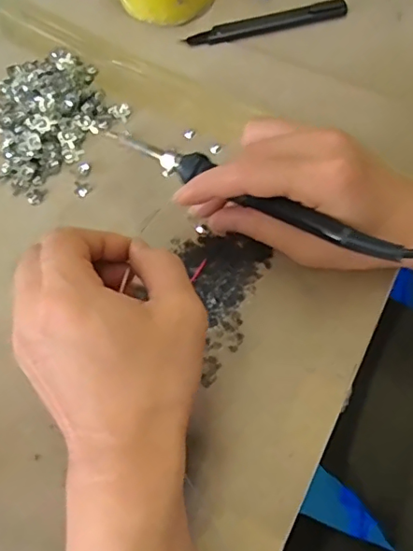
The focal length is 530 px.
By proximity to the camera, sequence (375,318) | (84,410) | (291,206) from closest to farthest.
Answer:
1. (84,410)
2. (291,206)
3. (375,318)

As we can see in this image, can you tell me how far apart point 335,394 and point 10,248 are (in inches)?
9.47

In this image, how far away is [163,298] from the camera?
25.2 cm

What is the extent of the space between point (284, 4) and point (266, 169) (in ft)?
0.739

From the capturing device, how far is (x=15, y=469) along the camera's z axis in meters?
0.316

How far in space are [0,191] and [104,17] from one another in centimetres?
18.1

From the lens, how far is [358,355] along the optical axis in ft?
1.077

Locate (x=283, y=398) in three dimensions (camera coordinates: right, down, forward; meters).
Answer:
(0.047, 0.075, 0.319)

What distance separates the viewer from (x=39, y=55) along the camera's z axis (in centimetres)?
43.6

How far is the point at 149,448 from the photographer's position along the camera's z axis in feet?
0.778

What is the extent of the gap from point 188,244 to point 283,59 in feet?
0.587

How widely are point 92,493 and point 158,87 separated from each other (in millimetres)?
304

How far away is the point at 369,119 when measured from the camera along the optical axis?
39.5 cm

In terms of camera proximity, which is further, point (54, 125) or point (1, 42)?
point (1, 42)

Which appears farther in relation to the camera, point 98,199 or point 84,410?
point 98,199

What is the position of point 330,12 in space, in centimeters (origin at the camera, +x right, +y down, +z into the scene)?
(10.4, -22.1, 42.9)

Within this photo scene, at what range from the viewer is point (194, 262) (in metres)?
0.358

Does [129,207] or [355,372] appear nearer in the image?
[355,372]

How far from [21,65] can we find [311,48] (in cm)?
23.6

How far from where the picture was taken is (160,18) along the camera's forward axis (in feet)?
1.426

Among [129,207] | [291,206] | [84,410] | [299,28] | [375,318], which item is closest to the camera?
[84,410]

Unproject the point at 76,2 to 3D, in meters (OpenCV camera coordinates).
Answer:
(-0.113, -0.238, 0.456)

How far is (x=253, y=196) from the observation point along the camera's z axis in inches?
11.69
